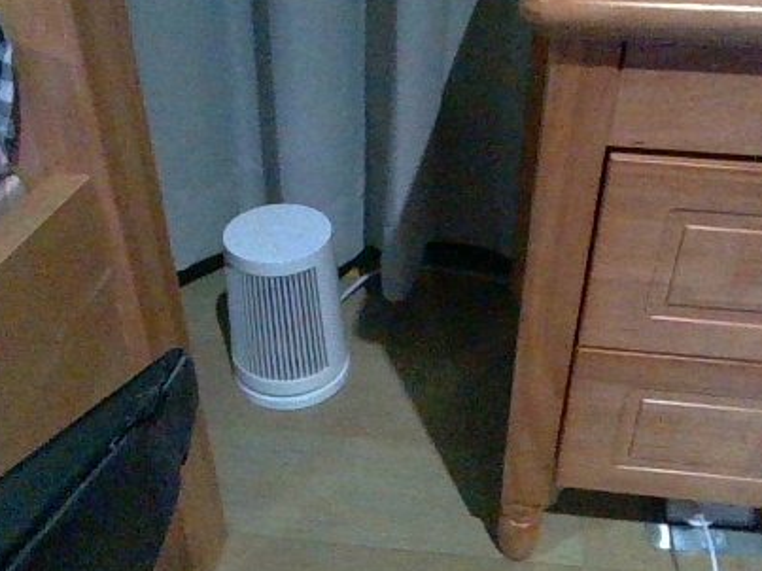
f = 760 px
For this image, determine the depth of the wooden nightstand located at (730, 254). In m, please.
0.449 meters
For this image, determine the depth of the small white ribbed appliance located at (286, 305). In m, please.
0.765 meters
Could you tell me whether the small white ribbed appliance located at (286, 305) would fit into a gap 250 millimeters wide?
yes
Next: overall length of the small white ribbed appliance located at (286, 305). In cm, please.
21.9 centimeters
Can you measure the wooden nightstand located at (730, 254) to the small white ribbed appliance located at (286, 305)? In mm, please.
457 millimeters
